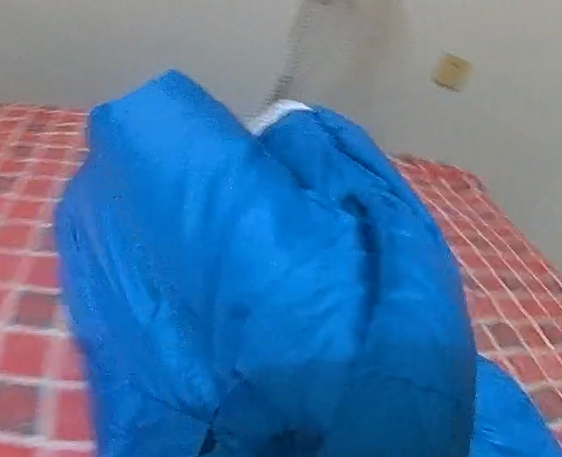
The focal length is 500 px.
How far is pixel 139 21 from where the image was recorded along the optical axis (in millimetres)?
1058

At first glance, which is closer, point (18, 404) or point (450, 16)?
point (18, 404)

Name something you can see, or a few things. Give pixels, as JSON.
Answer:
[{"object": "jacket", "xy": [278, 341]}]

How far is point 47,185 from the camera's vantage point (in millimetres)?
540

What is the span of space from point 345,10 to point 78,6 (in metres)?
0.64

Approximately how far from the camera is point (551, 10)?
119.1 cm

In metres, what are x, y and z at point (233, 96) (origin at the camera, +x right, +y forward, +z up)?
(-0.120, 1.203, 0.331)

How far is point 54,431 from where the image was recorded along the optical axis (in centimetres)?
28.1

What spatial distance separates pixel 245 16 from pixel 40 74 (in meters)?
0.51

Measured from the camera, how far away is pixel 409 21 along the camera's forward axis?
1179mm

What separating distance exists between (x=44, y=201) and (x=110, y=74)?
27.79 inches

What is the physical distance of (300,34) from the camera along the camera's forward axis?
3.246 feet

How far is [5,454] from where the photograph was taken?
253 millimetres

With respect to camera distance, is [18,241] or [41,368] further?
[18,241]

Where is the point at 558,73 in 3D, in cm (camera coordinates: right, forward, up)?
(84.0, 131.0, 51.4)

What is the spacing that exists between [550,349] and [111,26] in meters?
1.09

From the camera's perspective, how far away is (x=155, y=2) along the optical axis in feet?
3.42

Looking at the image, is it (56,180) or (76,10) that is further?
(76,10)
